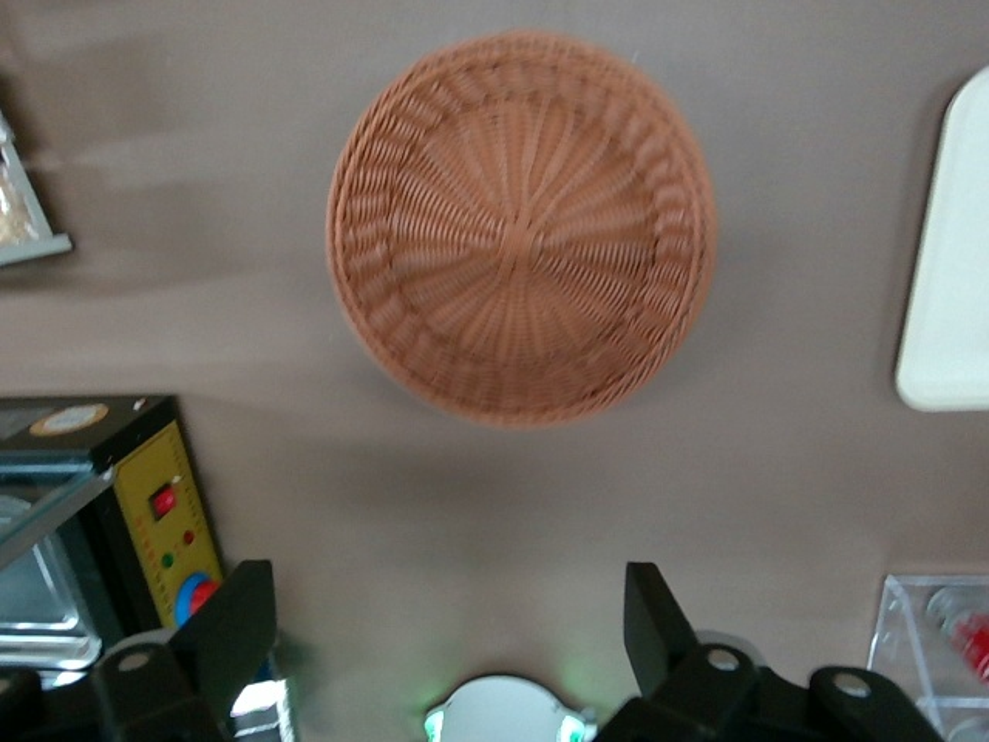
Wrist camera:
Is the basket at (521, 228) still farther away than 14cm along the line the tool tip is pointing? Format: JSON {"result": true}
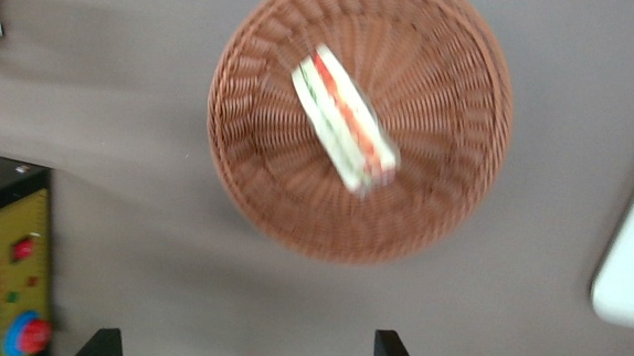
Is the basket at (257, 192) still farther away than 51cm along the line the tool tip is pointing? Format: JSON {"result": false}
